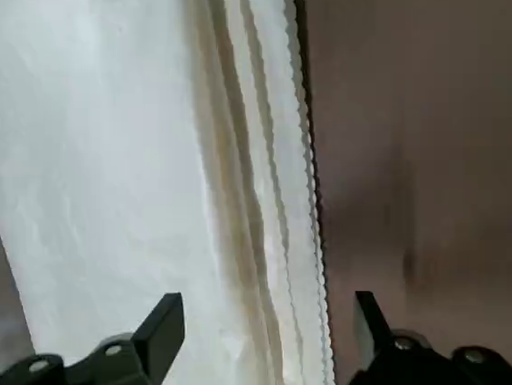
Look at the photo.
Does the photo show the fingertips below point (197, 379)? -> No.
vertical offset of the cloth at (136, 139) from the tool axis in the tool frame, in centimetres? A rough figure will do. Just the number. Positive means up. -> 7
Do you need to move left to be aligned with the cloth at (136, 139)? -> Yes.
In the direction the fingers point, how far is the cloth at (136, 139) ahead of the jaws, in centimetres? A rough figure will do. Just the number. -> 7
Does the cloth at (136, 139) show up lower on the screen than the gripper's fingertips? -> No.
